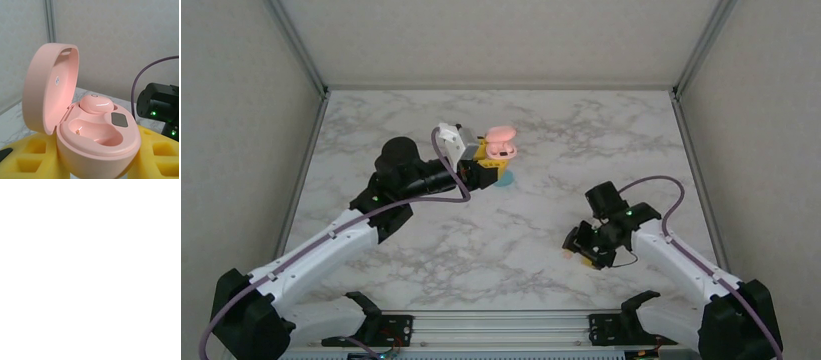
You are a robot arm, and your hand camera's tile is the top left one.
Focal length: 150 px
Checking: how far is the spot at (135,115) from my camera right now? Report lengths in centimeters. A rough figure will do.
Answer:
61cm
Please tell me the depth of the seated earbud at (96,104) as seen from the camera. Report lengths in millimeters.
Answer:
84mm
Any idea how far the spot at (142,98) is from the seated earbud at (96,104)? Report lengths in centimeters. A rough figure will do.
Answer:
23cm
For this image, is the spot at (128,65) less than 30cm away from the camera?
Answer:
no
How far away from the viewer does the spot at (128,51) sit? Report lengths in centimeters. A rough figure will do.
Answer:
66cm
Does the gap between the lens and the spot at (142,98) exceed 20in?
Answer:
no
